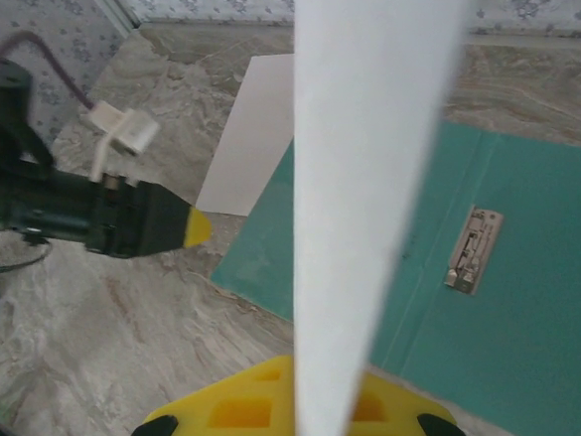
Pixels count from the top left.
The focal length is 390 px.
The distance between the lens and the spot at pixel x=204, y=424 is 61 mm.
The distance between the lens and the spot at pixel x=459, y=248 is 417 mm.
The distance between the lens and the spot at pixel x=408, y=326 is 399 mm.
The distance between the lens and the spot at pixel x=218, y=146 is 600 mm.
The distance between the lens and the spot at pixel x=427, y=288 is 410 mm.
The distance between the lens and the spot at pixel x=227, y=157 is 584 mm.
